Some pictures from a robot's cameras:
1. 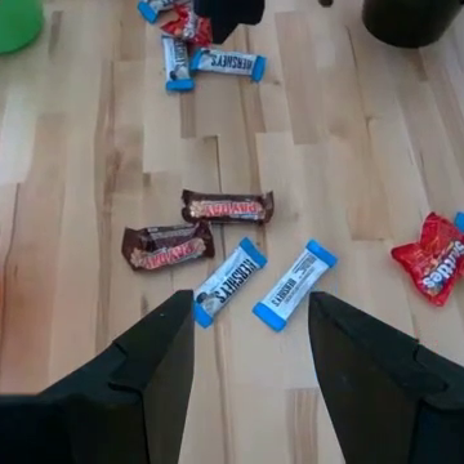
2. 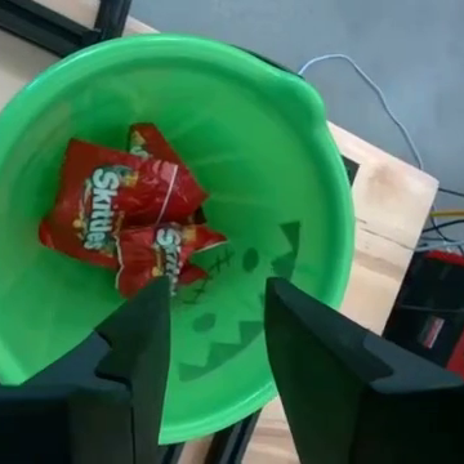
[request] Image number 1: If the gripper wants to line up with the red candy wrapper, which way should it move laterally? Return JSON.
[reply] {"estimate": "right"}
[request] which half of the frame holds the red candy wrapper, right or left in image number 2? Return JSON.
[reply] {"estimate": "left"}
